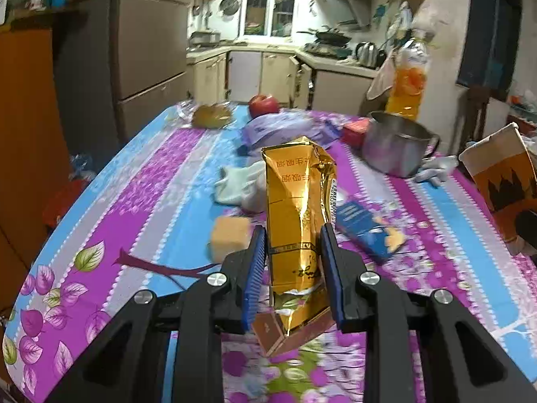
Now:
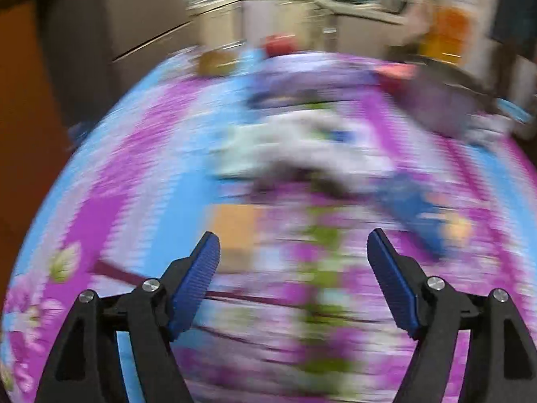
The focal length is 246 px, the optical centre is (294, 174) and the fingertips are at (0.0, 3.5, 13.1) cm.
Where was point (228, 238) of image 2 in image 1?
[225, 244]
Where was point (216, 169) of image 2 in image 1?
[214, 198]
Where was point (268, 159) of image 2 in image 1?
[254, 192]
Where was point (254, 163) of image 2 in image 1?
[244, 194]
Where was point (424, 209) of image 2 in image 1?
[369, 226]
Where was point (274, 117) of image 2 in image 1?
[259, 162]
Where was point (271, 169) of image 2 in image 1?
[257, 198]
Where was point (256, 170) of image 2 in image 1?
[246, 199]
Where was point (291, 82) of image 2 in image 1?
[273, 136]
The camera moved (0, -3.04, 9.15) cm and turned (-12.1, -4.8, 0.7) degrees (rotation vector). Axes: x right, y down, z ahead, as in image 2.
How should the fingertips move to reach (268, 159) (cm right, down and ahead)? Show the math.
Match in image 1: (254, 192)
Lens distortion: small
Without the rotation = (254, 192) rotated by (12.1, 4.8, -0.7) degrees = (275, 140)
Disparity in y = 140 - 159 = -19 px
Pixels from centre = 140 - 174 = -34 px
Depth = (focal length · move down - pixels from centre · move ahead) / disparity = (246 · (-3.04) - (-34) · 9.15) / (-19) = (-747.84 - (-311.1)) / (-19) = -436.74 / (-19) = 23.0 cm
Right of the camera = (x - centre x) · depth / focal length = (268 - 294) · 23.0 / 246 = -2.4 cm
Down from the camera = (y - centre y) · depth / focal length = (159 - 174) · 23.0 / 246 = -1.4 cm
Offset = (right, down, depth) - fingertips = (-2.4, -1.4, 23.0) - (0.0, 3.5, 13.1) = (-2.4, -4.9, 9.9) cm
Between the fingers? no
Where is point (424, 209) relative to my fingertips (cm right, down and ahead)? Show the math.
Match in image 1: (369, 226)
Lens distortion: large, but it mostly cancels out here
Without the rotation = (369, 226) rotated by (12.1, 4.8, -0.7) degrees = (391, 173)
Disparity in y = 173 - 209 = -36 px
Pixels from centre = 173 - 174 = -1 px
Depth = (focal length · move down - pixels from centre · move ahead) / disparity = (246 · (-3.04) - (-1) · 9.15) / (-36) = (-747.84 - (-9.15)) / (-36) = -738.69 / (-36) = 20.5 cm
Right of the camera ≈ 12.1 cm
Down from the camera ≈ 3.3 cm
Offset = (right, down, depth) - fingertips = (12.1, 3.3, 20.5) - (0.0, 3.5, 13.1) = (12.1, -0.2, 7.4) cm
Between the fingers? no
